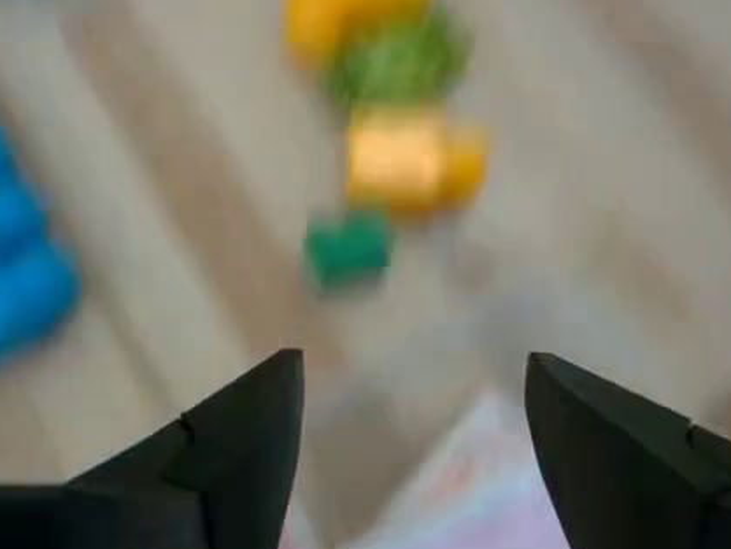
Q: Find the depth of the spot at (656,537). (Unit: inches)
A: The depth is 2.6 in.
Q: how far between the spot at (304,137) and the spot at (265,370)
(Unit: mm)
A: Looks like 185 mm.
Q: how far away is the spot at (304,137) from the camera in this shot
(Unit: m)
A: I'd estimate 0.261 m.
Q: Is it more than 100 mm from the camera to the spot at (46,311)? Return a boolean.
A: true
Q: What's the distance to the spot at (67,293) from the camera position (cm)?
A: 23.2 cm or so.
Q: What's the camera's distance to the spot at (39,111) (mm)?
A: 260 mm, roughly.
